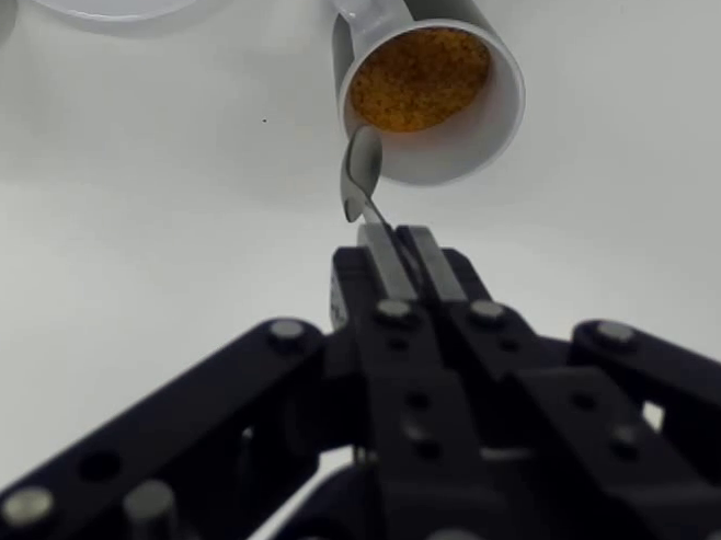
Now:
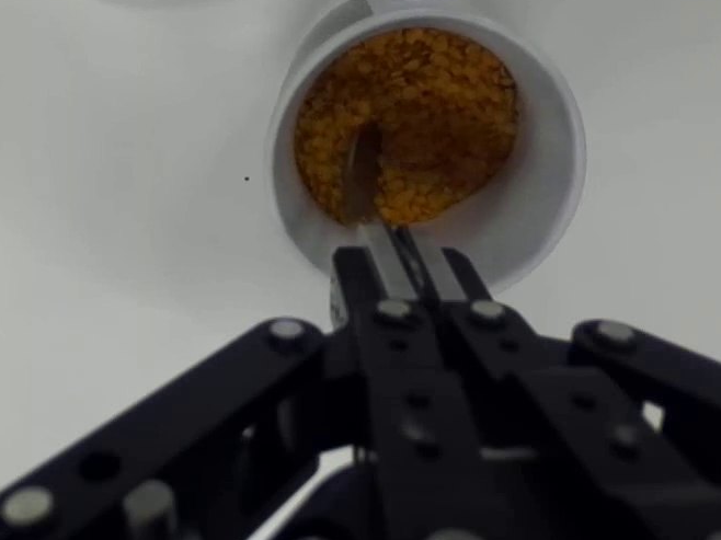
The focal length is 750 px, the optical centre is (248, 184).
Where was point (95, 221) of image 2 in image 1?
[176, 174]
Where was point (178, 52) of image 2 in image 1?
[195, 56]
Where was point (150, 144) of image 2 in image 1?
[196, 117]
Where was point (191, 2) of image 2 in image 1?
[193, 23]
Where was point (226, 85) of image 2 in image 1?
[232, 67]
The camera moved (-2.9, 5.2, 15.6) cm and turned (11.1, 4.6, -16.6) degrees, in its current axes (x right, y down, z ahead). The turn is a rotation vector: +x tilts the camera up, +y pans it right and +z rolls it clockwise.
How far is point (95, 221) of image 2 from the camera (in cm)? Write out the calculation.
Match in image 1: (176, 174)
Lens distortion: small
Corrected for the turn = (176, 174) rotated by (-11.1, -4.6, 16.6) degrees = (99, 290)
Parallax in y = 290 - 221 = 69 px
Pixels from centre = 290 - 184 = 106 px
Depth = (focal length * move down - pixels from centre * move ahead) / parallax = (750 * 5.2 - 106 * 15.6) / 69 = (3900 - 1653.6) / 69 = 2246.4 / 69 = 32.6 cm
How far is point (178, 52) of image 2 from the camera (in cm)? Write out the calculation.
Match in image 1: (195, 56)
Lens distortion: small
Corrected for the turn = (195, 56) rotated by (-11.1, -4.6, 16.6) degrees = (154, 182)
Parallax in y = 182 - 52 = 130 px
Pixels from centre = 182 - 184 = -2 px
Depth = (focal length * move down - pixels from centre * move ahead) / parallax = (750 * 5.2 - (-2) * 15.6) / 130 = (3900 - (-31.2)) / 130 = 3931.2 / 130 = 30.2 cm
